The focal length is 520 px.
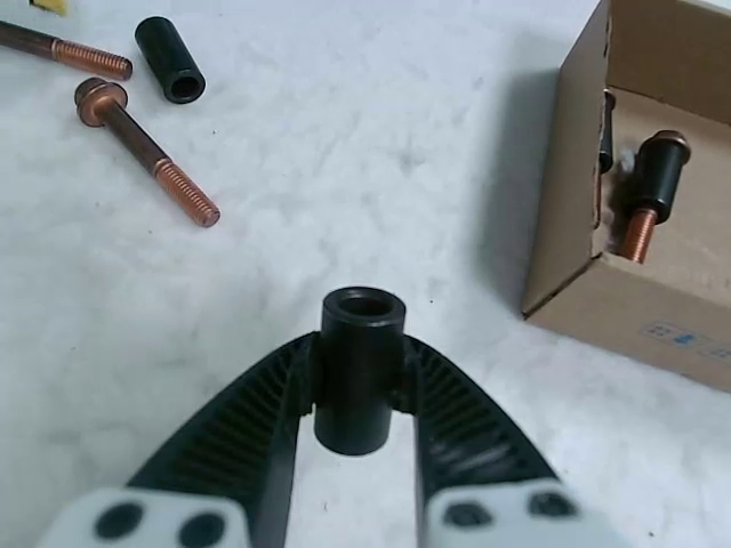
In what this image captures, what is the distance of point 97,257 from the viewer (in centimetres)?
18.9

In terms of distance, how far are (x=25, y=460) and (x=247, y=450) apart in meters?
0.11

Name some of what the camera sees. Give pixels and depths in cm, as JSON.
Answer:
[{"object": "cardboard box", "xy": [571, 171], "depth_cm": 19.7}]

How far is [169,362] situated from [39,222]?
76 millimetres

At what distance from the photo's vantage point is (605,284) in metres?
0.16

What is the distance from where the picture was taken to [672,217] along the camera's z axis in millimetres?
225

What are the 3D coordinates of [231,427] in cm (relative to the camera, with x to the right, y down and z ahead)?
(-2.4, 3.0, 9.7)

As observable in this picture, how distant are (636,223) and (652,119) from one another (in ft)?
0.23

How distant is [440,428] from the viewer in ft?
0.32

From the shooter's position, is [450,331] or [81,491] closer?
[81,491]

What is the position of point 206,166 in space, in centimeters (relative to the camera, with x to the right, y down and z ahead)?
(-6.3, -4.1, 21.2)

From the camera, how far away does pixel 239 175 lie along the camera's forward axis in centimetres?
21.1

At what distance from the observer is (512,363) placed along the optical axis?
18.6 centimetres

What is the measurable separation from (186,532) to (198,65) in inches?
8.45

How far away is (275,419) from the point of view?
10.1cm

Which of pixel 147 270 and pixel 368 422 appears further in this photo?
pixel 147 270

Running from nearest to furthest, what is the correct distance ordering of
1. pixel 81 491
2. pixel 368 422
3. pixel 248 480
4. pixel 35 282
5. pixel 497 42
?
1. pixel 248 480
2. pixel 368 422
3. pixel 81 491
4. pixel 35 282
5. pixel 497 42

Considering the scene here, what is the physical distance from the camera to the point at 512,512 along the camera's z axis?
0.07 metres
